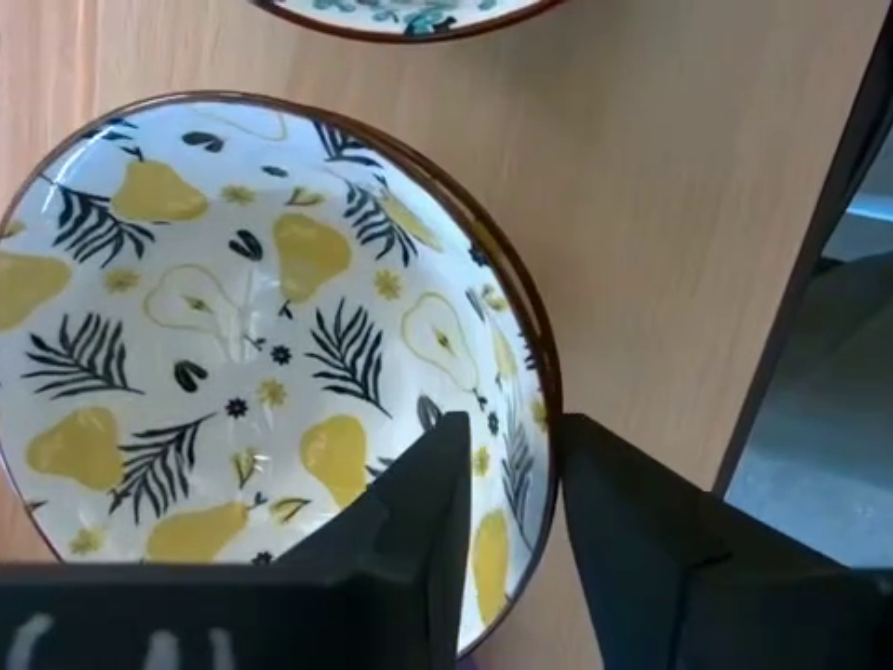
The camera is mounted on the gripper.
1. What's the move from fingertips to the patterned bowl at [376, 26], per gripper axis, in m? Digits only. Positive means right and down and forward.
[-0.026, -0.071, 0.019]
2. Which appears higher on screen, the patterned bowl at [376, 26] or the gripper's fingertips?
the patterned bowl at [376, 26]
